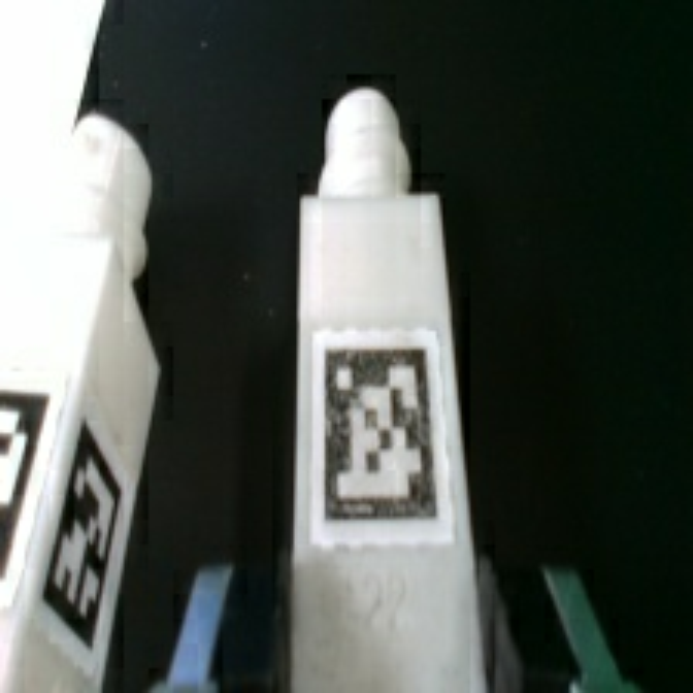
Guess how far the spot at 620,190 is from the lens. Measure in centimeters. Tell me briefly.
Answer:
The spot at 620,190 appears at a camera distance of 14.9 centimeters.
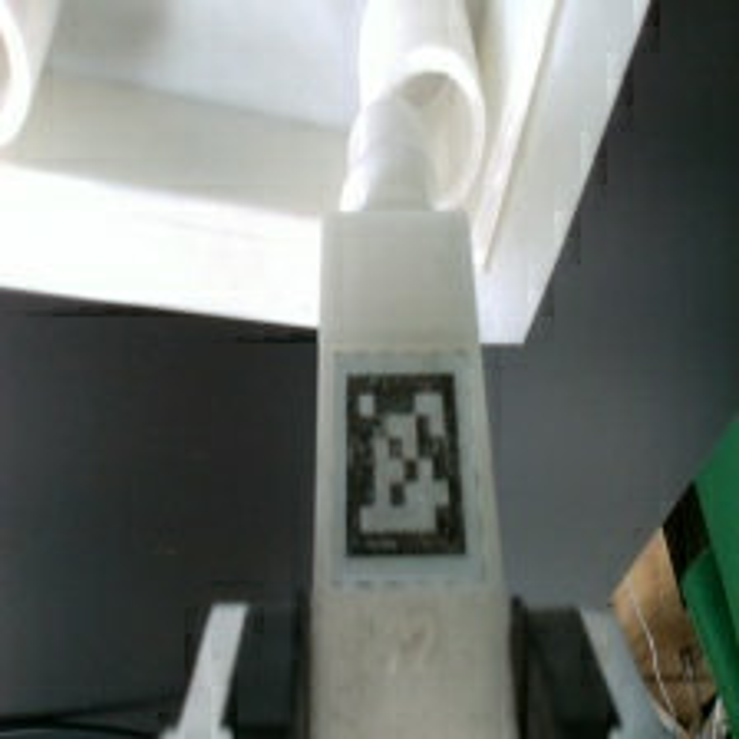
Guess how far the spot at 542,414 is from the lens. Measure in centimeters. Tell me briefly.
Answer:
The spot at 542,414 appears at a camera distance of 25.0 centimeters.
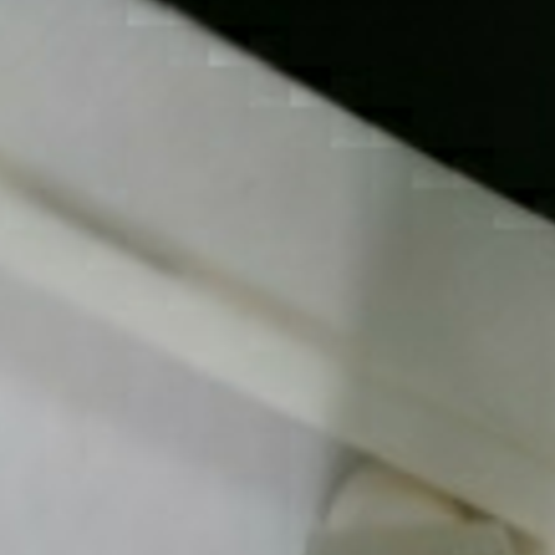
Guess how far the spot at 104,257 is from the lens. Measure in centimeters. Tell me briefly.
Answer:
The spot at 104,257 appears at a camera distance of 12.8 centimeters.
